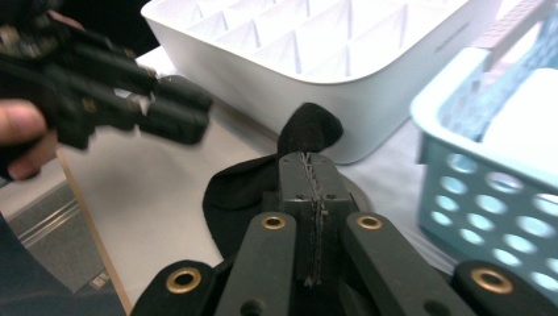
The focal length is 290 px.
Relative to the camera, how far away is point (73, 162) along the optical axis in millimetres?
283

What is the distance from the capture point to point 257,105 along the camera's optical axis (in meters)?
0.23

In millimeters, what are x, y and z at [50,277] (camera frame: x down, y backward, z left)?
(83, -198, 159)

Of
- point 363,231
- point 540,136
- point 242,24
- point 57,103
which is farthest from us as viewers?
point 242,24

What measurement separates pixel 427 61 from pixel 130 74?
203 mm

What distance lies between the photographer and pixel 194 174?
0.24 metres

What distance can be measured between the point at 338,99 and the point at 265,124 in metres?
0.10

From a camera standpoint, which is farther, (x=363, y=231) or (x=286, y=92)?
(x=286, y=92)

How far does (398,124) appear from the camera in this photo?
21.5 cm

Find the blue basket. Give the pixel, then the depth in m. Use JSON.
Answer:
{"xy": [488, 173], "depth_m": 0.105}

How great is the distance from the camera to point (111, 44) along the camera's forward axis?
203 millimetres

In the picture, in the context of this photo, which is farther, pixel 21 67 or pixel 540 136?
pixel 540 136

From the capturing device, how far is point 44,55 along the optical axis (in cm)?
15.7

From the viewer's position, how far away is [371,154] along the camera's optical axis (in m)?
0.21

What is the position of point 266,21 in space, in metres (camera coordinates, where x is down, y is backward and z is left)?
(-0.146, -0.304, 0.012)

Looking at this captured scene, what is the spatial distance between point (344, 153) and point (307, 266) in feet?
0.41

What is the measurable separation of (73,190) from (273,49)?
0.720 feet

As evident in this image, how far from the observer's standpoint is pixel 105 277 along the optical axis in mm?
190
